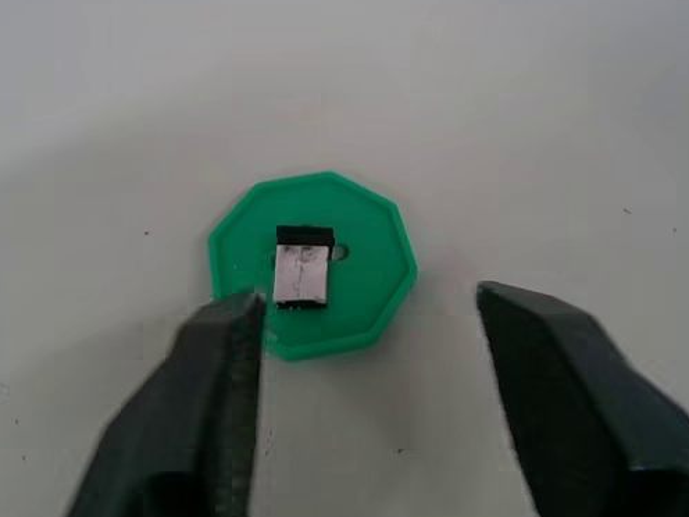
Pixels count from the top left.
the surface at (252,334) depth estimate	8.3cm
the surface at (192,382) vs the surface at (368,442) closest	The surface at (192,382)
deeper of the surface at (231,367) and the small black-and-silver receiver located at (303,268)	The small black-and-silver receiver located at (303,268)
